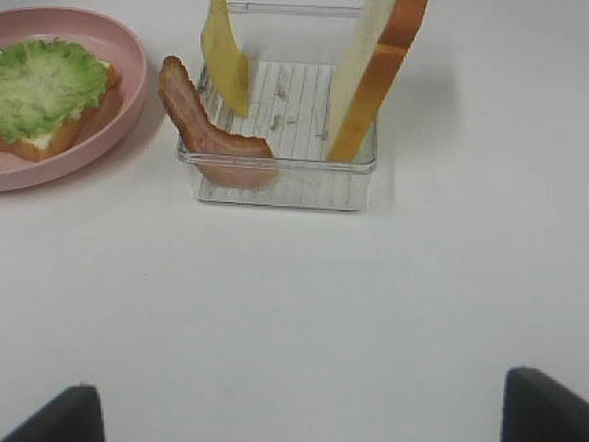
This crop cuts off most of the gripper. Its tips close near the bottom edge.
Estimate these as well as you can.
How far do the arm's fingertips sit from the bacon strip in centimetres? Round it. 36
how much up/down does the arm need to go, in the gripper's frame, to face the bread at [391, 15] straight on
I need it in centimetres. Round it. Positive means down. -5
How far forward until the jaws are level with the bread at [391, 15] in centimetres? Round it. 34
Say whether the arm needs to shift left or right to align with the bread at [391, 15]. right
